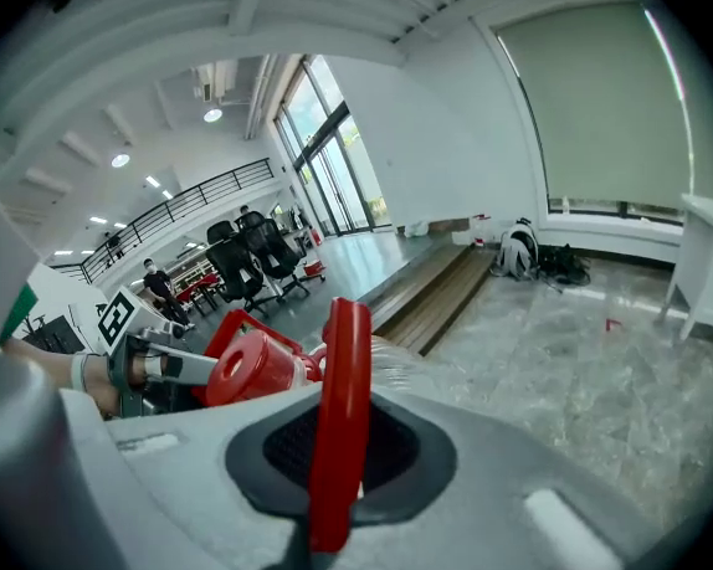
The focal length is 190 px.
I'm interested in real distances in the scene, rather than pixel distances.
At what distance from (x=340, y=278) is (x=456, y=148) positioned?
2191mm

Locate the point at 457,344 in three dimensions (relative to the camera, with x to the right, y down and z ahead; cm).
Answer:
(72.3, 41.9, 121.2)

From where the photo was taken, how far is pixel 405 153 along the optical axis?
2.418 metres

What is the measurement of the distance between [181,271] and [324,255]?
665.0 cm

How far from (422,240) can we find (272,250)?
1996mm

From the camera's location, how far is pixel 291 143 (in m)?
4.977

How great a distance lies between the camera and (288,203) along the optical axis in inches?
262.71

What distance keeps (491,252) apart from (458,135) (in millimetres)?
1444

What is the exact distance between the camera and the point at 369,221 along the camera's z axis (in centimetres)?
436.1

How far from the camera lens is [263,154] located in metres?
5.913

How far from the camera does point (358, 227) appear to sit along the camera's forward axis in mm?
4906

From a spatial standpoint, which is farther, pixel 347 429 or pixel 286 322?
pixel 286 322

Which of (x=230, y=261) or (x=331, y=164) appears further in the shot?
(x=331, y=164)

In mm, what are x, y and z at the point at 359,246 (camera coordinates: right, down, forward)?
(62, -737, 3543)

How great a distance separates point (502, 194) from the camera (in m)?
1.752

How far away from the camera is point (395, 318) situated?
1494mm

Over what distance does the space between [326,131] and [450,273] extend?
4159mm

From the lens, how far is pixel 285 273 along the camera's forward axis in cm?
214.8

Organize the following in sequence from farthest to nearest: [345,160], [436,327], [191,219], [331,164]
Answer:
[191,219] > [331,164] > [345,160] > [436,327]

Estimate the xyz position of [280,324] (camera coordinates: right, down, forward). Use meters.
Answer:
(-0.784, 0.408, 1.809)

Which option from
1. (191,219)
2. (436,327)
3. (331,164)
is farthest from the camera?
(191,219)

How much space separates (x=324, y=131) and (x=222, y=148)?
4461mm

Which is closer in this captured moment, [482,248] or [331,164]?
[482,248]
